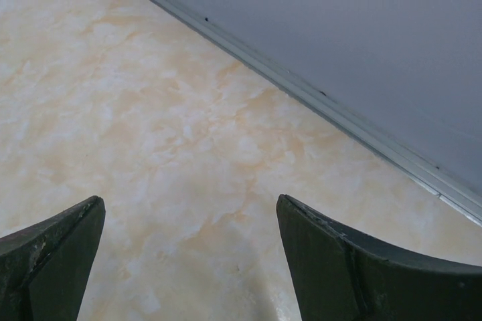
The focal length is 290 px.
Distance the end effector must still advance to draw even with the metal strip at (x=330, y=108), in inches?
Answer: 5.2 in
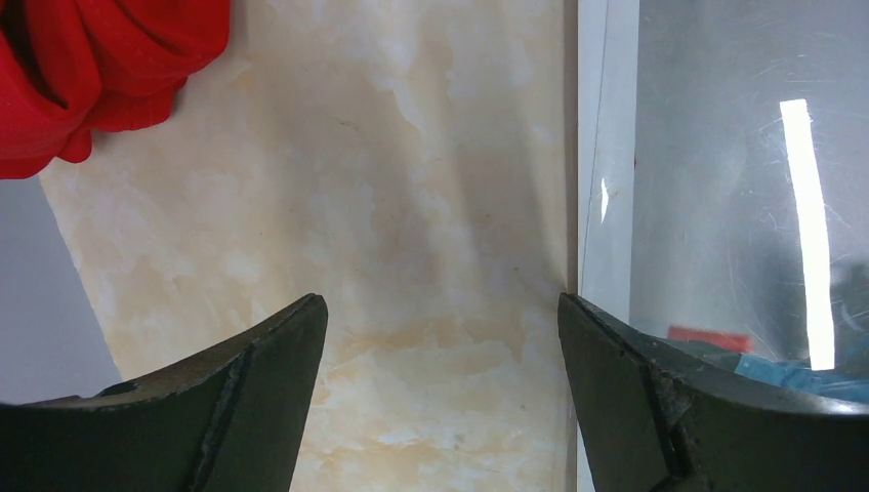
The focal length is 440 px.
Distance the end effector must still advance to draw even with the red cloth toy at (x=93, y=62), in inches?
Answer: 1.2 in
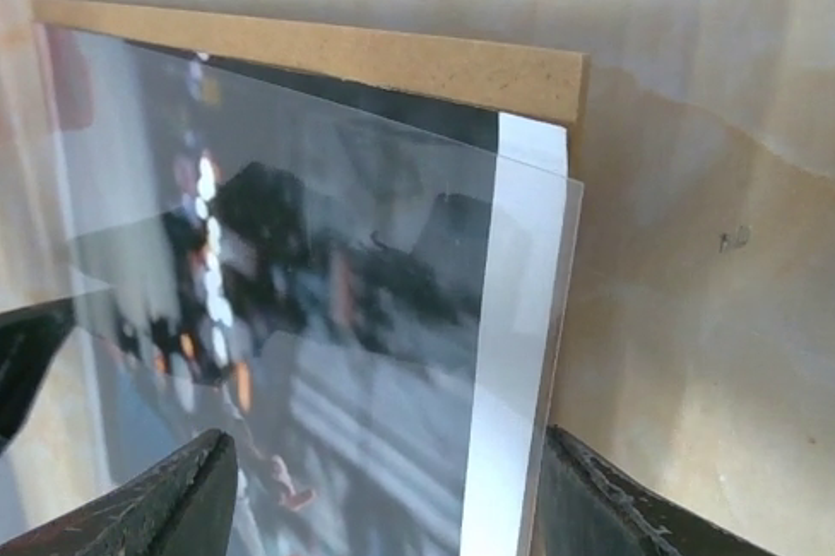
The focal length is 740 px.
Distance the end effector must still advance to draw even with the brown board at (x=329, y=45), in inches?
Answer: 4.0 in
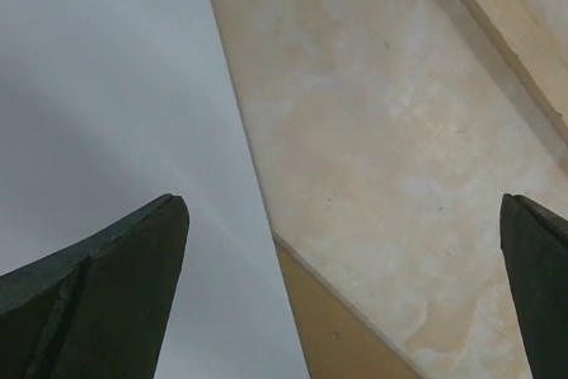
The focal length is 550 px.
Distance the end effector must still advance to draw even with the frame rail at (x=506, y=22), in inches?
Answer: 3.6 in
